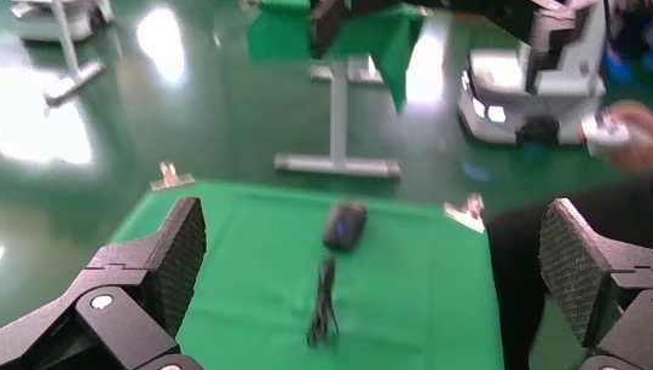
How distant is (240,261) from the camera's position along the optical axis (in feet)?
2.18

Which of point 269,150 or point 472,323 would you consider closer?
point 472,323

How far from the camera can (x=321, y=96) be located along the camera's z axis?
2.31 meters

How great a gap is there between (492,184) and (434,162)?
226 millimetres

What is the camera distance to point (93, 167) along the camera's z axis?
6.313 ft

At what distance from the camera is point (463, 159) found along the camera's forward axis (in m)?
1.99

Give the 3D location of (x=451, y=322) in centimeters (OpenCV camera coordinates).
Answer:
(14.6, 16.0, 60.8)

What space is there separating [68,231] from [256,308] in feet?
4.31

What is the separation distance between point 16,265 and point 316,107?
124.4cm

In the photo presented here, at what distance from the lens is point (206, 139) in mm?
2075

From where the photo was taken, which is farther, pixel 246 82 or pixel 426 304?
pixel 246 82

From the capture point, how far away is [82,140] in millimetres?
2040

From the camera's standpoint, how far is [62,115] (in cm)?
215.5

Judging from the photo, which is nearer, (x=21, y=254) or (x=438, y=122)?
(x=21, y=254)

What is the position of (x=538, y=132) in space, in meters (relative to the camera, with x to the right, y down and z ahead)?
(0.856, -0.212, 2.094)

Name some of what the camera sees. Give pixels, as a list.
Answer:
- mouse (345, 224)

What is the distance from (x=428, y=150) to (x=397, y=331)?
58.73 inches

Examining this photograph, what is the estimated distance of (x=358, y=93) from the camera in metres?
2.30
